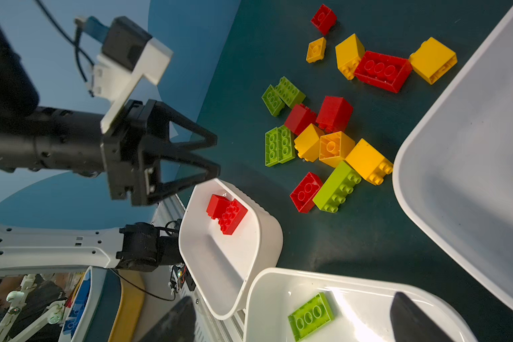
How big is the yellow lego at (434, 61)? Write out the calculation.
True span ~ 4.1 cm
Edges: (420, 47), (445, 72)
Apparent span = sqrt((445 - 420)**2 + (72 - 47)**2) = 35 px
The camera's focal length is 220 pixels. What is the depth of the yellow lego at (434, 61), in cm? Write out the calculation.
Distance from the camera = focal length * true span / apparent span = 220 * 4.1 / 35 = 25.8 cm
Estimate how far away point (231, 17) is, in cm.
69.1
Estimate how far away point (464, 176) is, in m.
0.219
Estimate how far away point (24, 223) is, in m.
0.618
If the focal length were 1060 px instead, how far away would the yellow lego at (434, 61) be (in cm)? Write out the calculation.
Distance from the camera = focal length * true span / apparent span = 1060 * 4.1 / 35 = 124.2 cm
